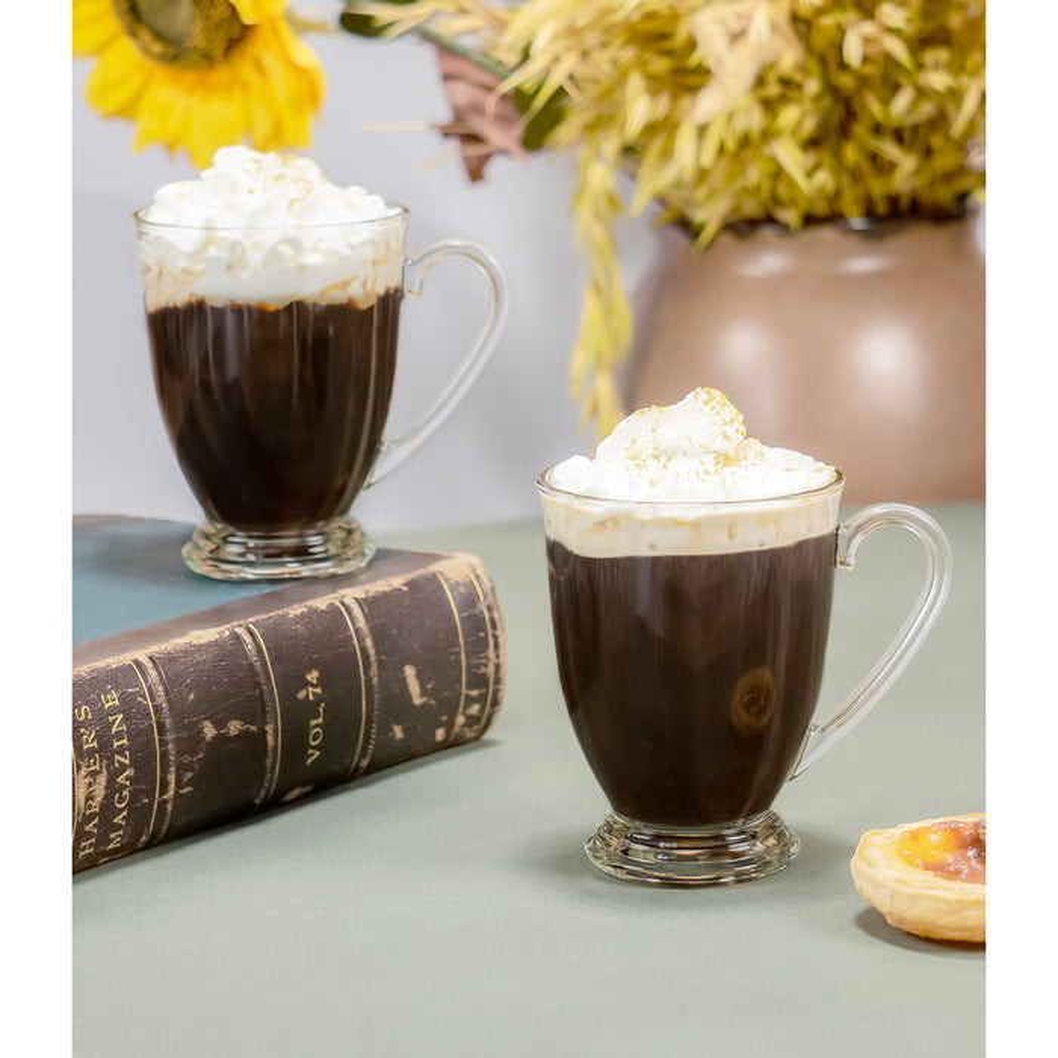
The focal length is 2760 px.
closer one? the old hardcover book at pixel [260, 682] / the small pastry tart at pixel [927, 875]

the small pastry tart

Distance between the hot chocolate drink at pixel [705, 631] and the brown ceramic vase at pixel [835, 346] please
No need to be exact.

0.47 metres

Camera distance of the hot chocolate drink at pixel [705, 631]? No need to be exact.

0.78 metres

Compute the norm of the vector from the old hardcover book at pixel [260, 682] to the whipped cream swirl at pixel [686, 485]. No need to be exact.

0.17 metres

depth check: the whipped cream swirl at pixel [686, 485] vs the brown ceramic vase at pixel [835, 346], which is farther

the brown ceramic vase

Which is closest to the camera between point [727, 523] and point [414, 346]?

point [727, 523]

